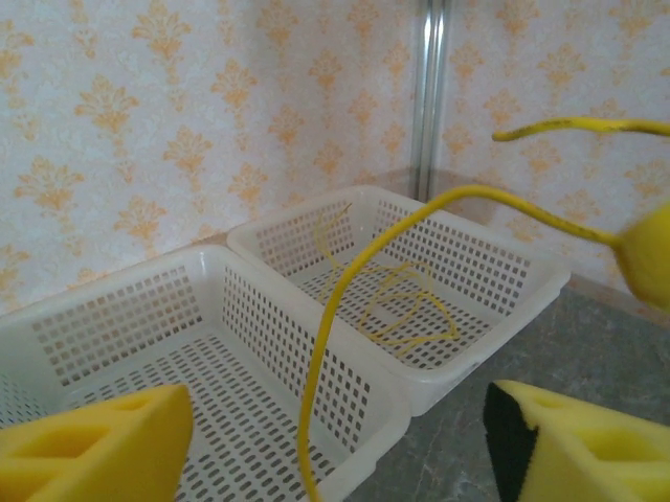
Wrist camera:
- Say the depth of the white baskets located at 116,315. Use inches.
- That's 18.2 inches.
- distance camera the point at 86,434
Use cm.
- 7.2 centimeters, roughly.
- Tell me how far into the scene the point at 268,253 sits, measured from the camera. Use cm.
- 57.9 centimeters.
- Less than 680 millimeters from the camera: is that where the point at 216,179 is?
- yes
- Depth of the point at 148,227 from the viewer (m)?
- 0.476 meters.
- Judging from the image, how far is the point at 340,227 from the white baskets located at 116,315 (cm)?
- 33.9 centimeters
